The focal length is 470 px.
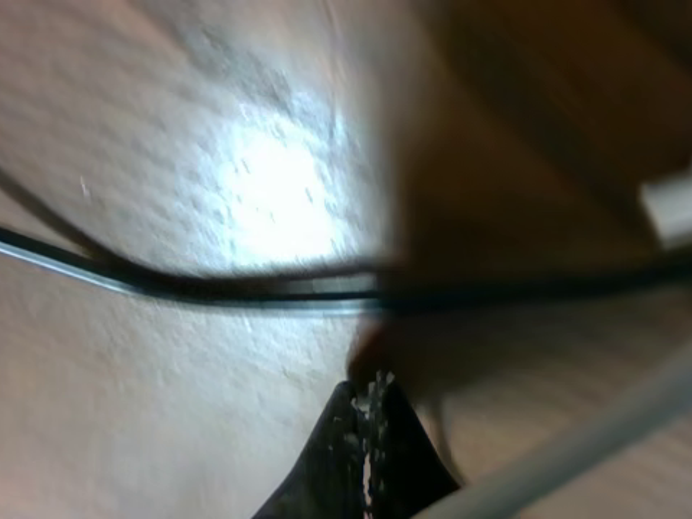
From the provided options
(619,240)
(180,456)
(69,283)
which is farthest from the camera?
(180,456)

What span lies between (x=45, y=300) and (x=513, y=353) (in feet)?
0.316

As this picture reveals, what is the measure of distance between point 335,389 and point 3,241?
0.072m

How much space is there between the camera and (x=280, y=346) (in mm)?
93

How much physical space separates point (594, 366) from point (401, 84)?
2.27 inches

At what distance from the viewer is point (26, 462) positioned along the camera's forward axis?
14.9cm

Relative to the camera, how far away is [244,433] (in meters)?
0.113

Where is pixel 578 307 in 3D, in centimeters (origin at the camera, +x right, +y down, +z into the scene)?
(3.7, 0.8, 7.4)

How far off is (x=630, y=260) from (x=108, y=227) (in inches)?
3.40

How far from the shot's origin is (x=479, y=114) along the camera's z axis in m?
0.060

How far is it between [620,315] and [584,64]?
40 millimetres

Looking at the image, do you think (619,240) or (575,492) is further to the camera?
(575,492)

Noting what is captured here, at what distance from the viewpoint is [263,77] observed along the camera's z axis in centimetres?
6.4

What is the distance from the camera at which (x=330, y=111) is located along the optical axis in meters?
0.064

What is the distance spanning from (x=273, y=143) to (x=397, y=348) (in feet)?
0.141

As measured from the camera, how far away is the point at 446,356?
0.085 meters

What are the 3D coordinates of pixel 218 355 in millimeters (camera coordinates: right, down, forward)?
(-27, 20, 99)

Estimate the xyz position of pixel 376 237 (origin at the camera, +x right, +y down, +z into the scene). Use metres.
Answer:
(0.005, -0.004, 0.074)

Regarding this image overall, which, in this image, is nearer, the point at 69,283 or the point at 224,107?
the point at 224,107

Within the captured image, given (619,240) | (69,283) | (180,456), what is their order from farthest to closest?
(180,456) → (69,283) → (619,240)

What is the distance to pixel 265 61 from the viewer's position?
6.2cm

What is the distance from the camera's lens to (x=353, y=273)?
3.11 inches

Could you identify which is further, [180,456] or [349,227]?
[180,456]
